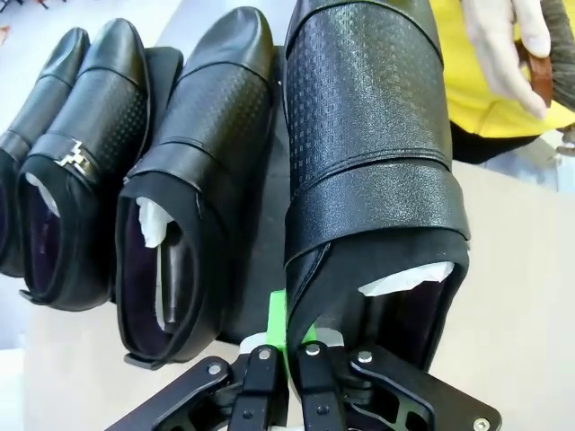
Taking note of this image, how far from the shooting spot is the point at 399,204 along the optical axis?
3.71 inches

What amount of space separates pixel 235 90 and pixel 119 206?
107 millimetres

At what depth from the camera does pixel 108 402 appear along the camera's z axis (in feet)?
1.06

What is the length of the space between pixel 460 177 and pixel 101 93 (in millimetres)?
362

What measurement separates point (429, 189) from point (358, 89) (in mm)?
44

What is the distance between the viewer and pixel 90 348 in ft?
1.12

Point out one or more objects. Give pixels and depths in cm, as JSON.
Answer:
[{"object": "outermost shoe", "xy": [40, 117], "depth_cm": 23.7}]

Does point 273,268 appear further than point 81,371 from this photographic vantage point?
No

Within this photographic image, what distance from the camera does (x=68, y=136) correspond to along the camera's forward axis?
0.21 m

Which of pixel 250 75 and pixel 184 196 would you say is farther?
pixel 250 75

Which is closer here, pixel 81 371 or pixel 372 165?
pixel 372 165

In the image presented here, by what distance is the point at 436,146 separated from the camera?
10.5 centimetres

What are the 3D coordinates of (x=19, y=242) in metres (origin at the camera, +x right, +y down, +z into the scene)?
(-0.254, 0.021, 0.232)

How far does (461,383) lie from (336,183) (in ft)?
0.99

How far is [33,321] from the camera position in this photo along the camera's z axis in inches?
14.29

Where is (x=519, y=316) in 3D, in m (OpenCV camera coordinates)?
(0.250, 0.104, 0.280)

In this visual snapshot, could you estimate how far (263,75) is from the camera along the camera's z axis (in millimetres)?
223

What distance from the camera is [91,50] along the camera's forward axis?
0.793ft
